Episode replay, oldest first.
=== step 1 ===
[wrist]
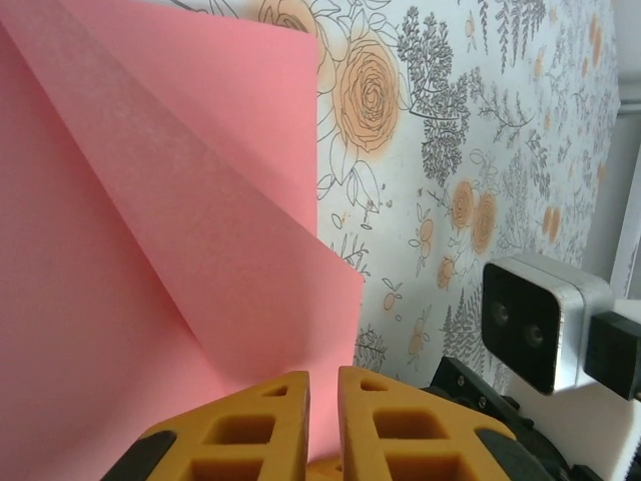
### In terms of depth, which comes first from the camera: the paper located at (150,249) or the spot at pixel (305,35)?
The paper located at (150,249) is nearer.

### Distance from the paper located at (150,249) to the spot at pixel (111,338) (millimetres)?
Around 23 mm.

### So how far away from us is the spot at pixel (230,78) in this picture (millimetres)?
That's 98 mm.

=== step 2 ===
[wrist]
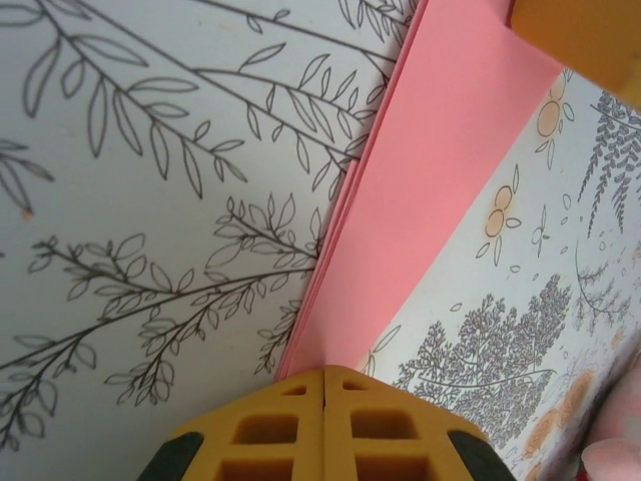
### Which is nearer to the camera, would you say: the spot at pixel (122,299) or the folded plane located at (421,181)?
The spot at pixel (122,299) is closer to the camera.

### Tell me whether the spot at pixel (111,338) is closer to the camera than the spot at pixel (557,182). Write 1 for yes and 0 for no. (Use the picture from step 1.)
1

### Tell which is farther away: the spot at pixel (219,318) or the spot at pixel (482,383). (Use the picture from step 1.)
The spot at pixel (482,383), I'd say.

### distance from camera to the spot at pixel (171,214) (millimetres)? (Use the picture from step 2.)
About 63 mm from the camera.

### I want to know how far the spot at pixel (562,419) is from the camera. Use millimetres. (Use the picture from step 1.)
It's roughly 153 mm from the lens.

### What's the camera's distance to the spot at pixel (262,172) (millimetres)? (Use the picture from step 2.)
Around 70 mm.

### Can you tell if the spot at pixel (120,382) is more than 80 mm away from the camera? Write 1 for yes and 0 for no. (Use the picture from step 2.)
0

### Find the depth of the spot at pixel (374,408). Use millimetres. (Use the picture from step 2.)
Roughly 71 mm.

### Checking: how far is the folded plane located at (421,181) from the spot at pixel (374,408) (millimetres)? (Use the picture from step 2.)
52 mm or so.

